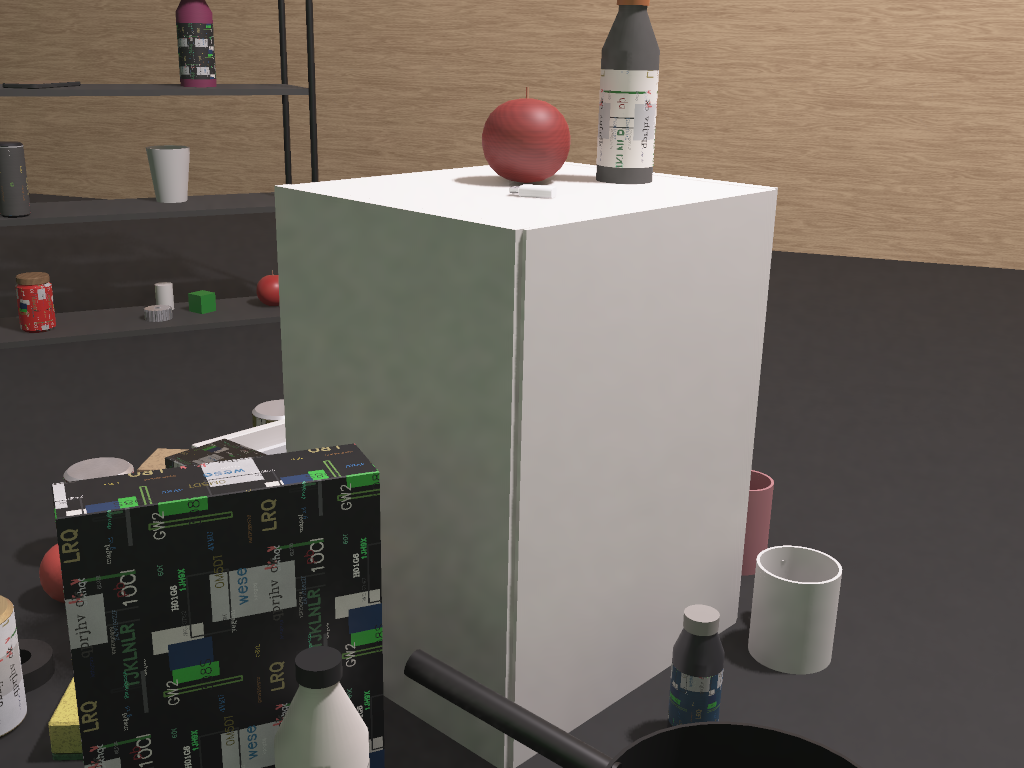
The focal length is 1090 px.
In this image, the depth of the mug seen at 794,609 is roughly 103.7 cm.
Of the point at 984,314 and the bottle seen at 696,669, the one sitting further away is the point at 984,314.
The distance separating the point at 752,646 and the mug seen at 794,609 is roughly 7.2 cm.
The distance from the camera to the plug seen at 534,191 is 92.2 cm.
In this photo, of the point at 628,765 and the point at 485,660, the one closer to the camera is the point at 628,765.
